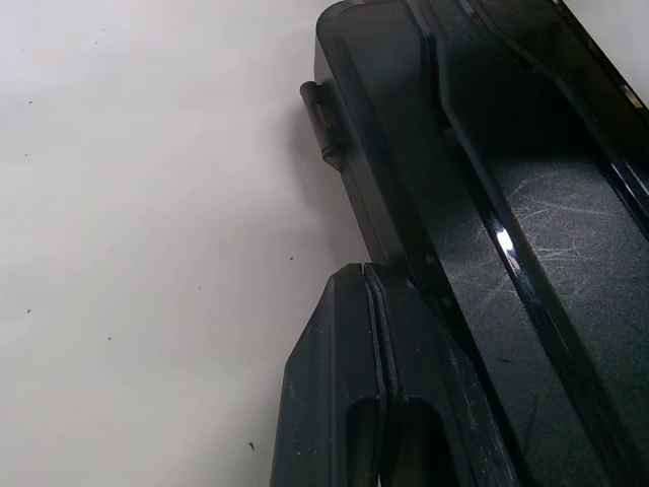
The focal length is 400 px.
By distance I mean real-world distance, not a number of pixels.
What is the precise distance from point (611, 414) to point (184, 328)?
3.57 inches

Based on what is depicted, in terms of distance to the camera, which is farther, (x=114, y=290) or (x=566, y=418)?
(x=114, y=290)

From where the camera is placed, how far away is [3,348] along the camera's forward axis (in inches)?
3.76

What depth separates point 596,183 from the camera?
3.61 inches

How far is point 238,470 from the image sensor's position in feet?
0.28

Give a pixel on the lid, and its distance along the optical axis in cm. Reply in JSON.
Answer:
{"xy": [527, 232], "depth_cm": 8.4}

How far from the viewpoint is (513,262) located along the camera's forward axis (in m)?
0.08

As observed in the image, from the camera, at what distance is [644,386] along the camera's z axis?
0.07 metres

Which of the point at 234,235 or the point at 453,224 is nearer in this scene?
the point at 453,224

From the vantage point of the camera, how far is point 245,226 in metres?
0.11

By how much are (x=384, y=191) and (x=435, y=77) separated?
0.04 m

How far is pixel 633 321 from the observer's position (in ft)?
0.25

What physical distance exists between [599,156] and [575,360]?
0.05 meters

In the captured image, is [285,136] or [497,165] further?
[285,136]

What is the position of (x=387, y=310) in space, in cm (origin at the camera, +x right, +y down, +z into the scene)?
(1.2, 1.2, 7.4)

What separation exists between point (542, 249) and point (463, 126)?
35 mm

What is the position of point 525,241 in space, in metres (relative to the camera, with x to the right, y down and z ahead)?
(0.042, -0.001, 0.083)

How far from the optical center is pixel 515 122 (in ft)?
0.32
